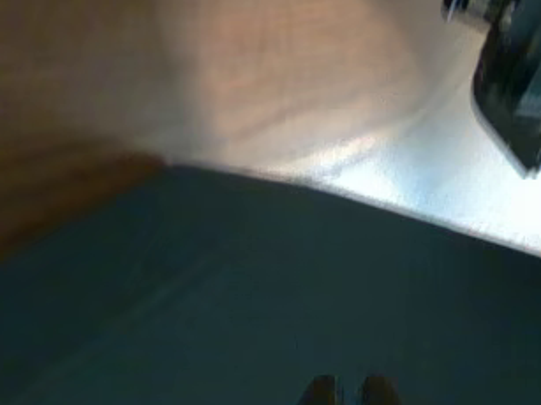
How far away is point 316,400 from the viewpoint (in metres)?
0.08

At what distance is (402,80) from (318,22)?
11.7 cm

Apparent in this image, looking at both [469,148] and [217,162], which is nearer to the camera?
[217,162]

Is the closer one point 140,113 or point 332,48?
point 140,113

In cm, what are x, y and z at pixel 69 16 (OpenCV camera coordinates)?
(-7.3, -6.9, 22.2)

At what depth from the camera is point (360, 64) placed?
0.38 m

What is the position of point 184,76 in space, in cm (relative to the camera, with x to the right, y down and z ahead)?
(-3.8, -5.7, 26.8)

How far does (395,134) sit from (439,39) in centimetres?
10.0

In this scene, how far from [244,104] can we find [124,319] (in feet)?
0.53

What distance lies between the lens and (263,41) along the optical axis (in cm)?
30.3

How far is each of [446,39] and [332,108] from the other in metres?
0.18

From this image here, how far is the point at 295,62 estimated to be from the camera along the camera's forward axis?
12.81 inches

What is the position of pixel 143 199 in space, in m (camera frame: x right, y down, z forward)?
(-0.050, -0.001, 0.241)

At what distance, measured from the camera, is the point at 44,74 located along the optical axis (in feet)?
0.72

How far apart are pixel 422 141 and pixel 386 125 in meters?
0.07

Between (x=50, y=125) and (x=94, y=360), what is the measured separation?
106 millimetres

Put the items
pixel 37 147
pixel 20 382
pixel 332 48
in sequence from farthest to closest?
pixel 332 48
pixel 37 147
pixel 20 382

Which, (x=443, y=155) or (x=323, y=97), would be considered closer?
(x=323, y=97)

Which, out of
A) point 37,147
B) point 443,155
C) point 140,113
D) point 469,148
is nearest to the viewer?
point 37,147

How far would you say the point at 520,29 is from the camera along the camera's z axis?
0.12 meters

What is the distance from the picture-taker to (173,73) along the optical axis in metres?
0.26

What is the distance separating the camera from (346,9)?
1.163ft

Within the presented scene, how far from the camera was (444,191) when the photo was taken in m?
0.53
